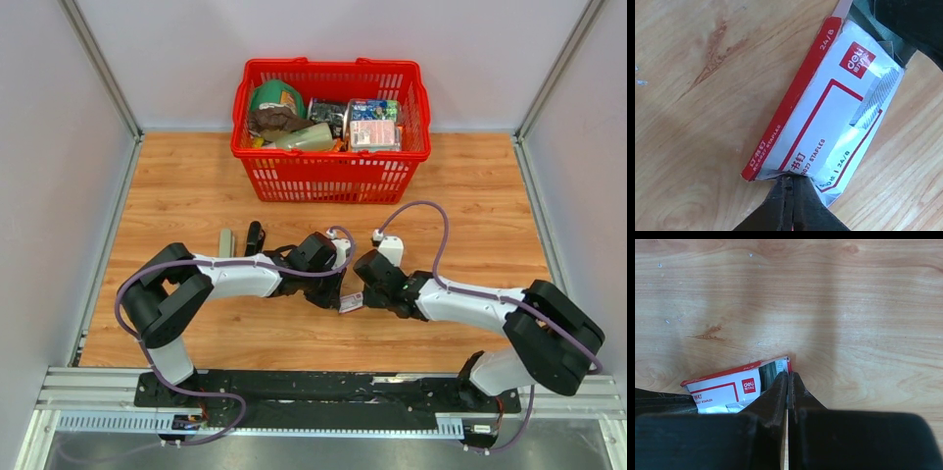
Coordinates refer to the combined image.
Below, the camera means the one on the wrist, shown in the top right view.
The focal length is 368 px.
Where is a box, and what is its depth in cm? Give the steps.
Pixel: (828, 108)
Edge pixels: (800, 66), (886, 113)
Apparent size = √((886 − 800)² + (113 − 66)²) = 98 px
Actual size ≈ 4.0 cm
Distance from the camera = focal length × actual size ÷ apparent size = 368 × 4.0 ÷ 98 = 15.0 cm
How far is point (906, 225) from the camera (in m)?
0.193
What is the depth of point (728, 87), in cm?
13.1
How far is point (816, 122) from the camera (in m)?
0.136
